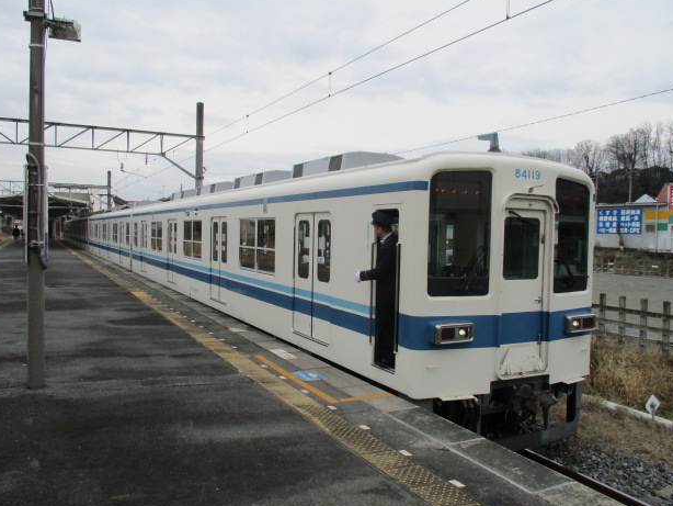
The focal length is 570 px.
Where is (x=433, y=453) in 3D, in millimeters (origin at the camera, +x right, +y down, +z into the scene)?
(771, 1594, 4484)

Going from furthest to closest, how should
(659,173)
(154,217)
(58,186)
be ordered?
(659,173) > (58,186) > (154,217)

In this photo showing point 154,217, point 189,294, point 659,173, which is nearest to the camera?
point 189,294

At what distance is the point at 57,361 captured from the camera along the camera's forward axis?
23.4 feet

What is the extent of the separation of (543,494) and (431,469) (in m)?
0.79

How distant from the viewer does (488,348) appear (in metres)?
5.51

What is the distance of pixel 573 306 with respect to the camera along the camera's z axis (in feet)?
19.8

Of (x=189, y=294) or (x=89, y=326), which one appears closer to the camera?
(x=89, y=326)

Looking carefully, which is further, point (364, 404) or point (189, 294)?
point (189, 294)

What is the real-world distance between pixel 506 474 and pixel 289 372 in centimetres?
326

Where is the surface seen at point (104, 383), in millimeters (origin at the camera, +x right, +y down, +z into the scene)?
(-2549, 1435, 6212)

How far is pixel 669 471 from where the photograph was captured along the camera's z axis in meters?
6.04

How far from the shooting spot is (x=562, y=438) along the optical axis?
6119mm

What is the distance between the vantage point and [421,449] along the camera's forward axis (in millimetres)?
4563

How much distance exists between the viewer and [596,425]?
288 inches

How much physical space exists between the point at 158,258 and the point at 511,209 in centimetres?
1373

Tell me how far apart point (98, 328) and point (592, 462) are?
303 inches

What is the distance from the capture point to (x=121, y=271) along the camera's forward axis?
22.3 metres

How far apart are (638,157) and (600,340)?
7891 cm

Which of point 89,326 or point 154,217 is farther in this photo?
point 154,217

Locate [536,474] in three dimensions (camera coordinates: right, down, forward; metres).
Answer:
(1.47, 1.63, 4.16)

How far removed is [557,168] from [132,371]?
17.5ft

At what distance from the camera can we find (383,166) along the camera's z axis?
608 cm
